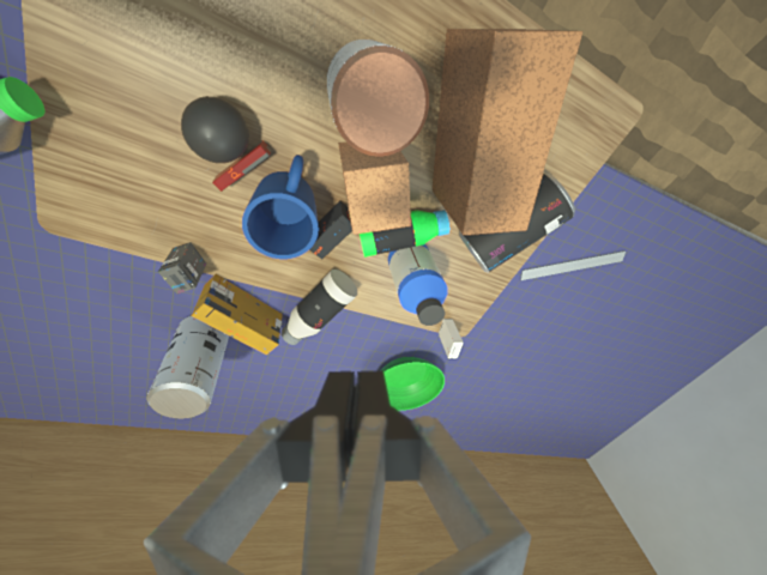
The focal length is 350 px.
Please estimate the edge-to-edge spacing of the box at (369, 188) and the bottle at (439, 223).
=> 2.3 cm
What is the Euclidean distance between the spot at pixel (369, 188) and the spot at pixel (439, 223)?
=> 12.7 cm
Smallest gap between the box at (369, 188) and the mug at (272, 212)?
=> 3.3 cm
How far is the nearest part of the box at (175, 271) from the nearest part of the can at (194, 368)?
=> 7.2 cm
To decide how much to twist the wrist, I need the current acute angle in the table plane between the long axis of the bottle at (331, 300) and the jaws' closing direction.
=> 45°
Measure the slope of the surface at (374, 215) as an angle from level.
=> 0°
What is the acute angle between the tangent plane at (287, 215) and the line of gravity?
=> 90°
